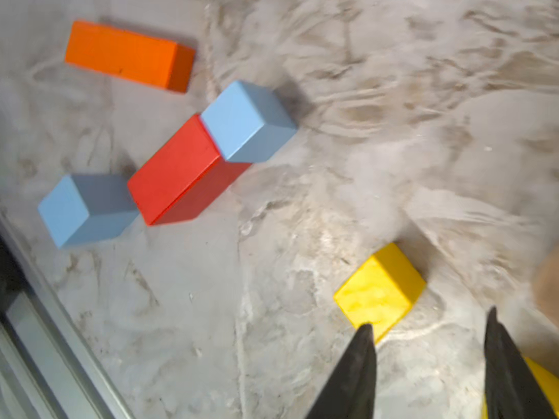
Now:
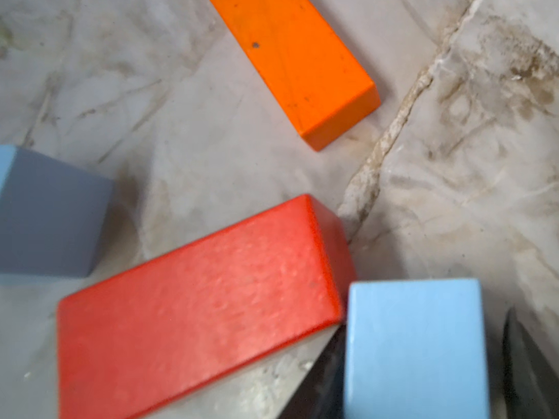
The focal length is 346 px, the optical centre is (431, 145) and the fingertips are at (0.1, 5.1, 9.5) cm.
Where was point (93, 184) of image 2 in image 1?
[115, 178]
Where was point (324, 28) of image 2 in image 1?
[142, 37]
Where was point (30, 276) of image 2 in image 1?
[115, 213]
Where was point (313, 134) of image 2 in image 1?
[173, 85]
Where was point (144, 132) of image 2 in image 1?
[116, 148]
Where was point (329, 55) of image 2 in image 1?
[152, 47]
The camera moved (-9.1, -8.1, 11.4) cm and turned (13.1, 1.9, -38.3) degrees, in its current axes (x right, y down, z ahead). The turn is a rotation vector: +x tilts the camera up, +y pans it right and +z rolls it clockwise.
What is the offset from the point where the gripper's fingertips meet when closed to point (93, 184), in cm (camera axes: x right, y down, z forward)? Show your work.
Match in image 1: (115, 178)
Lens distortion: small
Without the rotation = (115, 178) rotated by (-13.1, -1.9, 38.3) degrees = (125, 43)
Parallax in y = 43 − 184 = -141 px
Pixels from centre = 43 − 145 = -102 px
Depth = (focal length × move down − pixels from centre × move ahead) ÷ parallax = (346 × (-8.1) − (-102) × 11.4) ÷ (-141) = (-2802.6 − (-1162.8)) ÷ (-141) = -1639.8 ÷ (-141) = 11.6 cm
Right of the camera = (x − centre x) × depth ÷ focal length = (93 − 431) × 11.6 ÷ 346 = -11.3 cm
Down from the camera = (y − centre y) × depth ÷ focal length = (184 − 145) × 11.6 ÷ 346 = 1.3 cm
From the fingertips = (right, down, depth) − fingertips = (-11.3, 1.3, 11.6) − (0.1, 5.1, 9.5) = (-11.4, -3.8, 2.1) cm
Is that point where the fingertips would close? no
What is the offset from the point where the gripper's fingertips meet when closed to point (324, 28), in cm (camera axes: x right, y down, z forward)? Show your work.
Match in image 1: (142, 37)
Lens distortion: small, but non-square pixels can throw off triangulation
Depth by eye ≈ 12.1 cm
Right of the camera ≈ -3.8 cm
Down from the camera ≈ -3.8 cm
From the fingertips = (right, down, depth) − fingertips = (-3.8, -3.8, 12.1) − (0.1, 5.1, 9.5) = (-3.9, -8.9, 2.6) cm
Is that point where the fingertips would close? no
